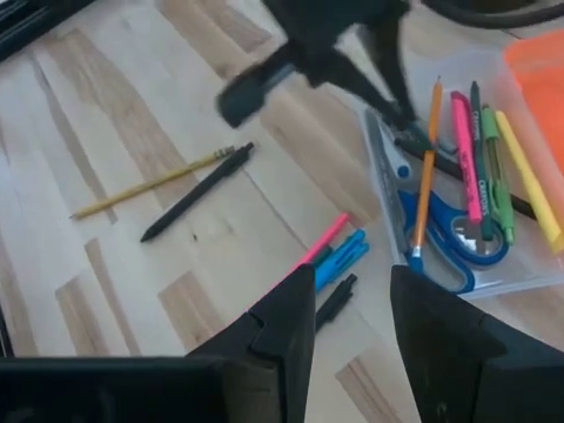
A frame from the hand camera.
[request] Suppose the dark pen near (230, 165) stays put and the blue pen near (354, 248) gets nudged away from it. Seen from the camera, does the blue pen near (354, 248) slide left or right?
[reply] right
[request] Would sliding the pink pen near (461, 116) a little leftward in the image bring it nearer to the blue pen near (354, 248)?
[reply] yes
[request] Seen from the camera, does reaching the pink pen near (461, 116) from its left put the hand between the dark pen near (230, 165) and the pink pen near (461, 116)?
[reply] yes
